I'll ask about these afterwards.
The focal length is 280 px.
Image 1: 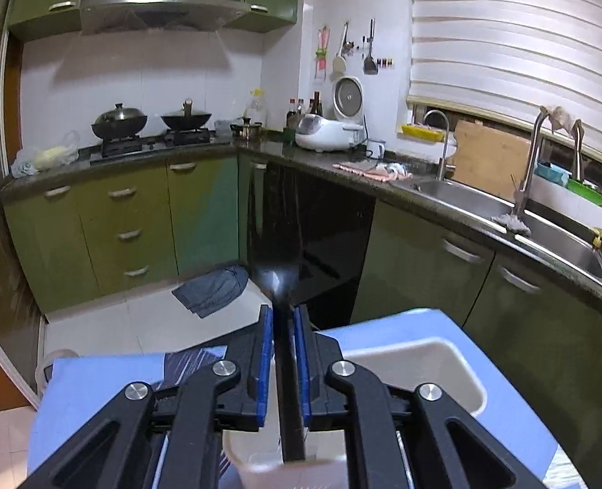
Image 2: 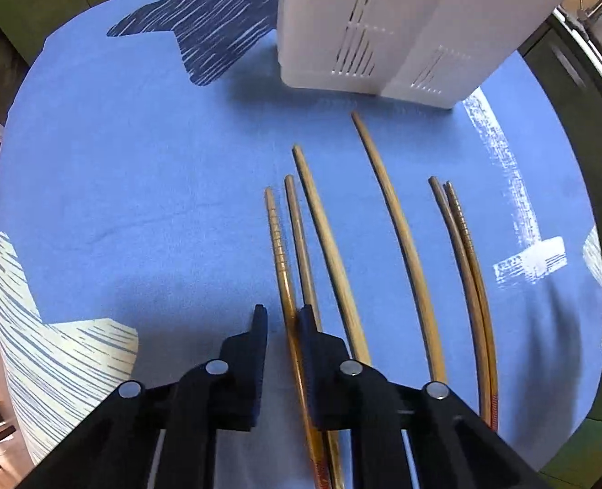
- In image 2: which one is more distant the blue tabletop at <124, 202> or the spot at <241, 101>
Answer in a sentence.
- From the camera's viewpoint, the farther of the blue tabletop at <124, 202> and the spot at <241, 101> is the spot at <241, 101>.
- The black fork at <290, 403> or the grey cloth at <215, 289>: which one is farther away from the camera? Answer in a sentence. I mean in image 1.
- Comparing how far the black fork at <290, 403> and the grey cloth at <215, 289> are from the camera, the farther is the grey cloth.
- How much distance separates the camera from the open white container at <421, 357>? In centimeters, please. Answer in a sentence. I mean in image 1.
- The depth at the open white container at <421, 357> is 16.2 centimeters.
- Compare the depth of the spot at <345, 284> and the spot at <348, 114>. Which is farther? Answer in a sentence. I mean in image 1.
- Of the spot at <345, 284> and the spot at <348, 114>, the one sitting further away is the spot at <348, 114>.
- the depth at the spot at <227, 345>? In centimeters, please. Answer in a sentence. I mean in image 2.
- As far as I can tell, the spot at <227, 345> is 9.3 centimeters from the camera.
